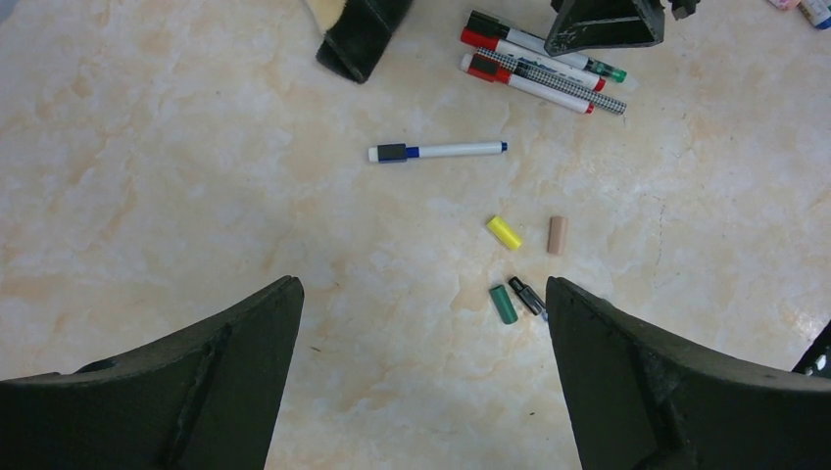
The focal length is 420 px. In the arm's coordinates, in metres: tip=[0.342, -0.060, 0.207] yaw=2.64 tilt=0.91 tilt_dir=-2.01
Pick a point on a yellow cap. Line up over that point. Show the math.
Yellow cap: at (497, 227)
Where the gripper would land: (441, 269)
Gap right in the image ≈ 0.044 m
Gap up in the image ≈ 0.033 m
Image right, in the arm's axes = (cos(yaw), sin(yaw)) = (cos(2.64), sin(2.64)) = (-0.877, 0.481)
Image up, in the arm's axes = (-sin(yaw), cos(yaw)) = (-0.481, -0.877)
Move = gap right × image right + gap up × image up = 0.044 × (-0.877, 0.481) + 0.033 × (-0.481, -0.877) = (-0.054, -0.008) m
Goal = tip + move = (0.342, -0.060) + (-0.054, -0.008) = (0.288, -0.068) m
Length of the move = √((-0.054)² + (-0.008)²) = 0.055 m
Lined up already (within 0.02 m)? 0.055 ≥ 0.02, so no
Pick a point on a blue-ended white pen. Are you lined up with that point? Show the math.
Blue-ended white pen: at (393, 152)
Where the gripper would land: (441, 269)
Gap right in the image ≈ -0.038 m
Gap up in the image ≈ 0.093 m
Image right, in the arm's axes = (cos(yaw), sin(yaw)) = (cos(2.64), sin(2.64)) = (-0.877, 0.481)
Image up, in the arm's axes = (-sin(yaw), cos(yaw)) = (-0.481, -0.877)
Move = gap right × image right + gap up × image up = -0.038 × (-0.877, 0.481) + 0.093 × (-0.481, -0.877) = (-0.011, -0.100) m
Goal = tip + move = (0.342, -0.060) + (-0.011, -0.100) = (0.331, -0.160) m
Length of the move = √((-0.011)² + (-0.100)²) = 0.101 m
Lined up (within 0.02 m)? 0.101 ≥ 0.02, so no
